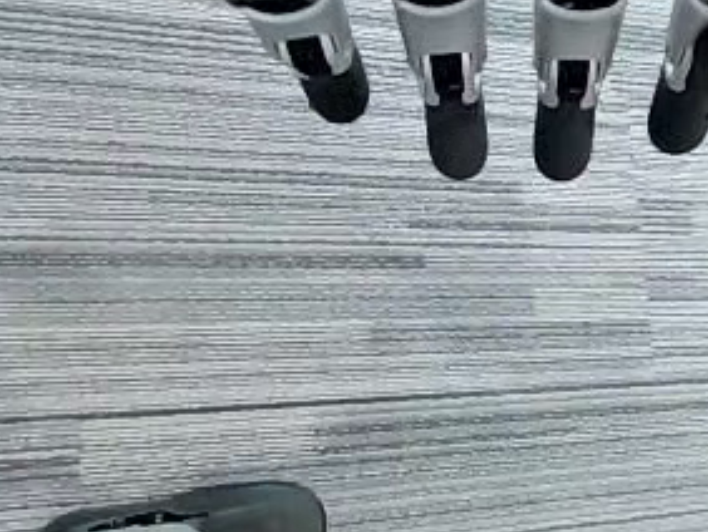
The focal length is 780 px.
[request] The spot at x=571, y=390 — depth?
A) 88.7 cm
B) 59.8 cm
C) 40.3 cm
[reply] B
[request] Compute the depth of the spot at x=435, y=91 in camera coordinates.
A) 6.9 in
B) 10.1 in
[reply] A
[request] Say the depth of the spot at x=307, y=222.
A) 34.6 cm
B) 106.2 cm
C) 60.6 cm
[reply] C
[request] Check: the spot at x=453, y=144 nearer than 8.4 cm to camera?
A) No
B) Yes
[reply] A
